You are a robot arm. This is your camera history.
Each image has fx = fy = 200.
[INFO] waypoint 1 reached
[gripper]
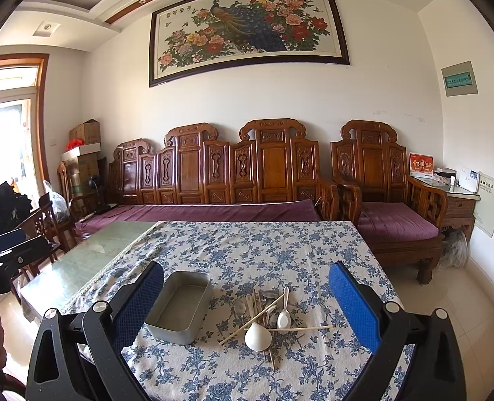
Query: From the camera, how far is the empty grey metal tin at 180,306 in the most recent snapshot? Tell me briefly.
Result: About 46.1 cm from the camera.
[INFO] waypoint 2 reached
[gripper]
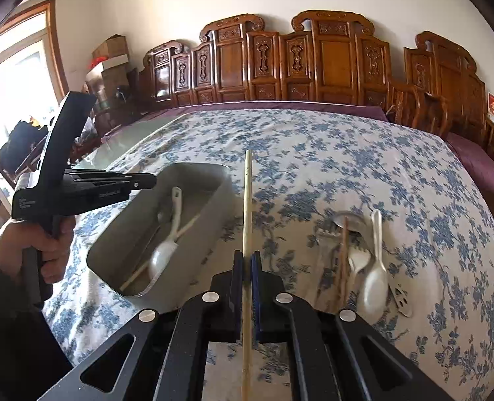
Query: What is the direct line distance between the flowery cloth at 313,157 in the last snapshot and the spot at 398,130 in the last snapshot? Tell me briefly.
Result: Best guess: 34.8 cm.
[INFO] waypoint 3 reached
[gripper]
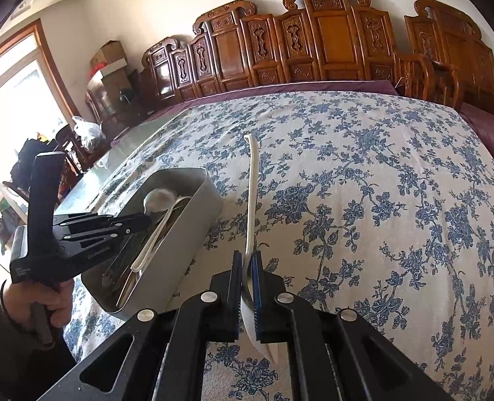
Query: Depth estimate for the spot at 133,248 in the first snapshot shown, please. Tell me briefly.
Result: 76.4 cm, roughly.
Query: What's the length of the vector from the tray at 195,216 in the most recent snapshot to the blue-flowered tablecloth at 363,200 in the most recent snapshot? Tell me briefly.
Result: Just about 19.9 cm.
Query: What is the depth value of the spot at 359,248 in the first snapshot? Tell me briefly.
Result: Approximately 65.3 cm.
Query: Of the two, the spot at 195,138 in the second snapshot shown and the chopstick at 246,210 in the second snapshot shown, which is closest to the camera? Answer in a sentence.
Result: The chopstick at 246,210 in the second snapshot shown is closer.
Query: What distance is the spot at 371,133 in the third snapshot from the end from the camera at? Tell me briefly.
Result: Roughly 134.6 cm from the viewpoint.
